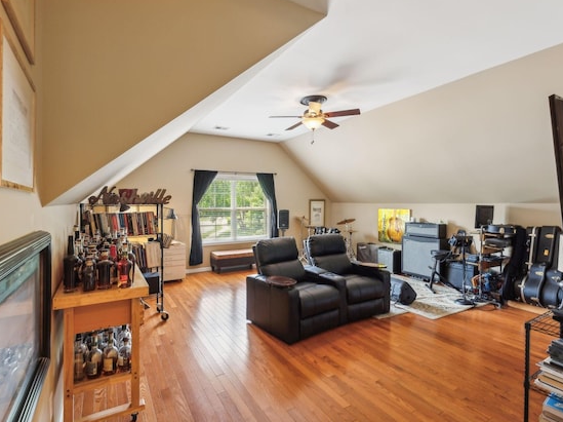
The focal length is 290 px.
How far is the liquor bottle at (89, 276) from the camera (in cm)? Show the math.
Opposite edges: (88, 256), (88, 291)
Physical size ≈ 22.1 cm
Apparent size = 291 − 256 = 35 px
Depth = focal length × physical size / apparent size = 290 × 22.1 / 35 = 183.1 cm
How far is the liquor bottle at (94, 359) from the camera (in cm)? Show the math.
Opposite edges: (97, 335), (91, 378)
Physical size ≈ 28.7 cm
Apparent size = √((97 − 91)² + (378 − 335)²) = 43 px
Depth = focal length × physical size / apparent size = 290 × 28.7 / 43 = 193.6 cm
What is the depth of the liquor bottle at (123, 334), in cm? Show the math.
Opposite edges: (122, 325), (122, 345)
Physical size ≈ 16.8 cm
Apparent size = 345 − 325 = 20 px
Depth = focal length × physical size / apparent size = 290 × 16.8 / 20 = 243.6 cm
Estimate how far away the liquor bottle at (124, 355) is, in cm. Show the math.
Opposite edges: (124, 336), (123, 370)
Physical size ≈ 23.5 cm
Apparent size = √((124 − 123)² + (370 − 336)²) = 34 px
Depth = focal length × physical size / apparent size = 290 × 23.5 / 34 = 200.4 cm
